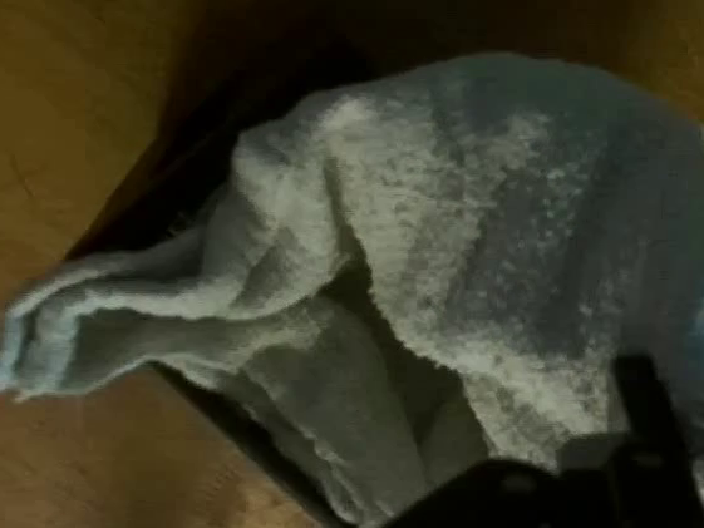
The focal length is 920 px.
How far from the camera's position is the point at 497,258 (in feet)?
0.588

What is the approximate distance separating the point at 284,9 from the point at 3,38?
87 millimetres

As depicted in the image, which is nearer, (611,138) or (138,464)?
(611,138)

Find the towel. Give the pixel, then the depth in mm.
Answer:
[495, 228], 180 mm

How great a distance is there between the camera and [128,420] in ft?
1.183

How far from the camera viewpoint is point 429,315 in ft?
0.612

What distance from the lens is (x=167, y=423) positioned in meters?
0.361

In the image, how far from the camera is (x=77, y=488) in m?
0.368

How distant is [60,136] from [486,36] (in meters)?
0.146

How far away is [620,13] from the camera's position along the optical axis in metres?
0.321

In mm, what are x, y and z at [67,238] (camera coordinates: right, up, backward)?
(-95, 8, -337)

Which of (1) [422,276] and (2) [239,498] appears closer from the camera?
(1) [422,276]

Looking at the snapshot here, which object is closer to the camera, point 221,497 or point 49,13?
point 49,13

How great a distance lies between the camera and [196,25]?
317mm

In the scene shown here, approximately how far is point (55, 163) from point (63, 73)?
3.0cm

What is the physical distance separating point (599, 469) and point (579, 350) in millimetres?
43

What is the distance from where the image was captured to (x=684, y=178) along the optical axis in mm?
170

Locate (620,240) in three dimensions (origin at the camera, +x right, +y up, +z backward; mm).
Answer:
(51, 5, -170)
